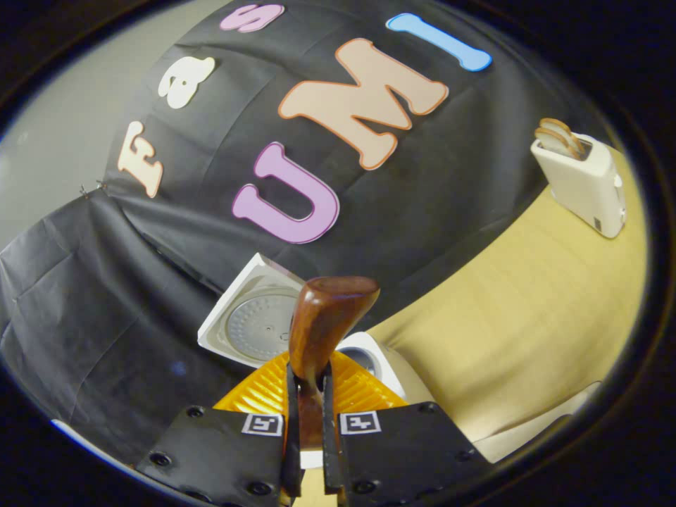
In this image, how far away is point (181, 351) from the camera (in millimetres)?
484

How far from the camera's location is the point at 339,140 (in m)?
0.484

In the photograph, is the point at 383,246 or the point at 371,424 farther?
the point at 383,246

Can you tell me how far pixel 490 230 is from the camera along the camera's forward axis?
0.564 meters

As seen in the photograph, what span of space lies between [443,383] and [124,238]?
1.104 m

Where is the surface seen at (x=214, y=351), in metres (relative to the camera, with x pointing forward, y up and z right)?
(0.320, -0.195, -0.212)

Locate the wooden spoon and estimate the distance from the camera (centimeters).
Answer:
(323,331), 8.5 centimeters

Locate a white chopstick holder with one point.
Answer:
(584, 183)

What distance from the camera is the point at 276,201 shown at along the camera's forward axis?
598mm

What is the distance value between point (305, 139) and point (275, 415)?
57.9 centimetres

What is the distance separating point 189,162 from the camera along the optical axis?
21.31 inches

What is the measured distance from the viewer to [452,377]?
0.318 metres

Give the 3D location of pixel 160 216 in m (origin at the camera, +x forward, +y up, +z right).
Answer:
(0.652, 0.166, -0.659)

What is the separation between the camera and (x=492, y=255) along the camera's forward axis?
45.0 centimetres

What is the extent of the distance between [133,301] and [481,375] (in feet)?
2.963

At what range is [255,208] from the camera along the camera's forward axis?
0.616 metres

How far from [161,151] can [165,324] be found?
2.155 feet

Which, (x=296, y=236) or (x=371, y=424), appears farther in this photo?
(x=296, y=236)

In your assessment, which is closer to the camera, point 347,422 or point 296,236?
point 347,422
